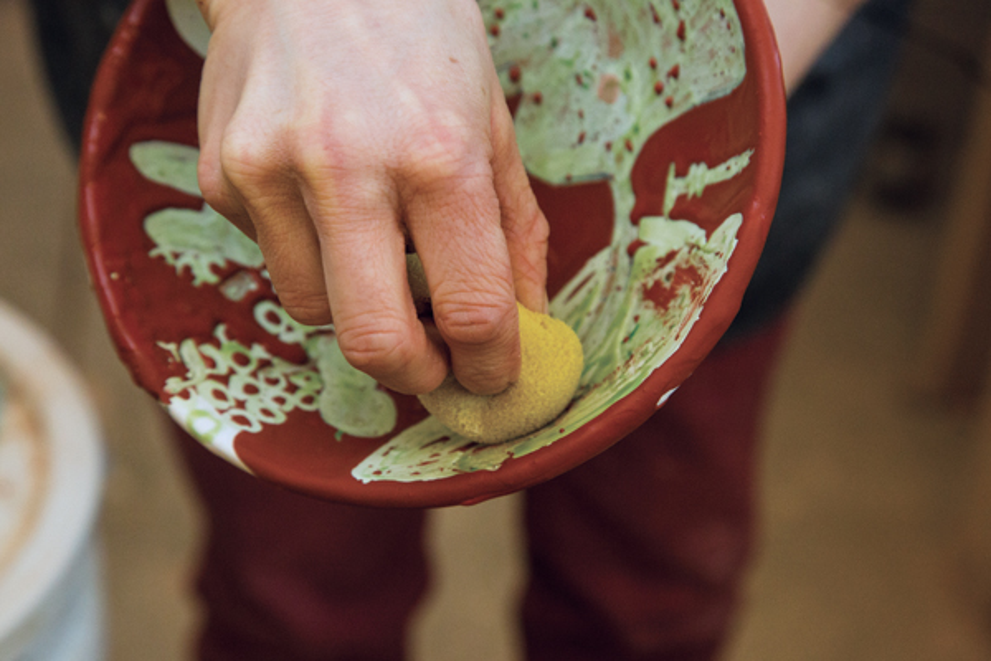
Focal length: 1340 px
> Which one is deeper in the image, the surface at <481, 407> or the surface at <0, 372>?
the surface at <0, 372>
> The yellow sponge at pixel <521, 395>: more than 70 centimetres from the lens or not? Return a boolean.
false
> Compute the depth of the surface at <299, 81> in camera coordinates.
roughly 35.4 centimetres
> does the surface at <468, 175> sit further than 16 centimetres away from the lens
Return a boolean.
true
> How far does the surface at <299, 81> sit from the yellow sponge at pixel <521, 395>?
roughly 11.1 centimetres
